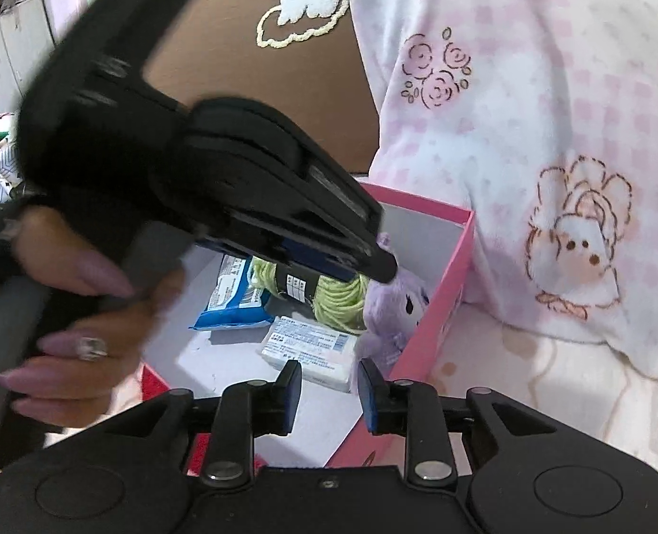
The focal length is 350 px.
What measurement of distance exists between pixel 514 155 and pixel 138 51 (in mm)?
253

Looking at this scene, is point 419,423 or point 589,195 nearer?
point 419,423

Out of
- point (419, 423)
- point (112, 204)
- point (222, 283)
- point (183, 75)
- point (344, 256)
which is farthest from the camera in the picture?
point (183, 75)

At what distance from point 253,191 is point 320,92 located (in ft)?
1.08

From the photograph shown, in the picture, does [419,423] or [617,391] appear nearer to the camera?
[419,423]

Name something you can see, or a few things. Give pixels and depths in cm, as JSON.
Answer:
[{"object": "bed", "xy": [544, 387], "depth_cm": 22.9}]

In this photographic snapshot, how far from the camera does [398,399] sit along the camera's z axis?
0.326ft

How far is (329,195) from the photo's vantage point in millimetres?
115

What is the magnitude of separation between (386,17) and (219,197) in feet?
0.94

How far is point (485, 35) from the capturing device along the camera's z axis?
0.724 feet

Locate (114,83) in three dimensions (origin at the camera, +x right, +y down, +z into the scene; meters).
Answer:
(-0.060, -0.053, 0.076)

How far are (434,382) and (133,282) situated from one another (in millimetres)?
230

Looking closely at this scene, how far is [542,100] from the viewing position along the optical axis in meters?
0.21

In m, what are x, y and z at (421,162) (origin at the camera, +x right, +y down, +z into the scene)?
(0.078, -0.089, 0.284)

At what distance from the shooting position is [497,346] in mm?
265

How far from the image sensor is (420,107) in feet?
0.94

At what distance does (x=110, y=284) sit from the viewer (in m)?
0.10

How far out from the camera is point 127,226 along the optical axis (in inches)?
4.16
